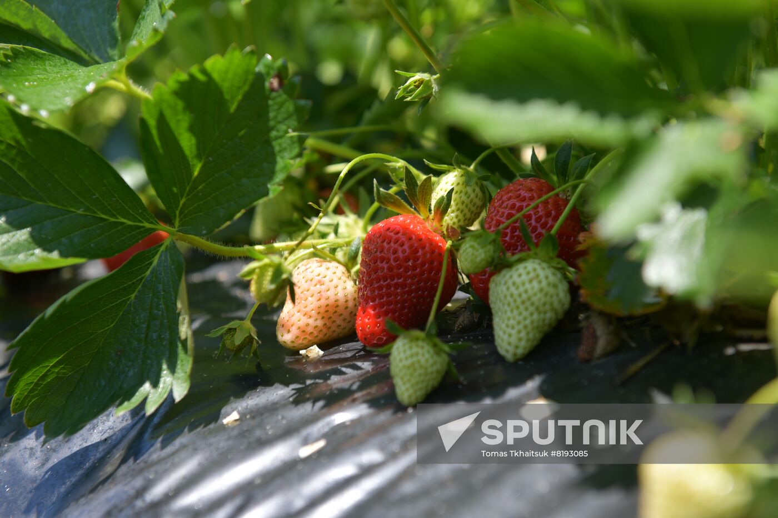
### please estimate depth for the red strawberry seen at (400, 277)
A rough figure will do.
approx. 26 cm

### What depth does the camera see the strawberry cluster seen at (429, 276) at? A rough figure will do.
approx. 27 cm

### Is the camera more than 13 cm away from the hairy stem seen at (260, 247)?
yep

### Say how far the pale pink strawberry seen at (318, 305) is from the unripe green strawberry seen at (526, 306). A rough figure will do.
approx. 7 cm

